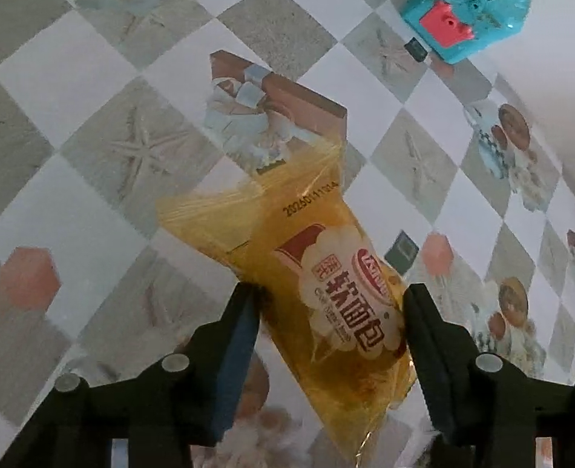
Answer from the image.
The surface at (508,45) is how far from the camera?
28.8 cm
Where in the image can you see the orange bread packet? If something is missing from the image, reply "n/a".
(329,284)
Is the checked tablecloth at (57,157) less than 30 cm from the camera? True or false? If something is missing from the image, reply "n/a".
true
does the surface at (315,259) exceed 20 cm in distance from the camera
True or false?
false
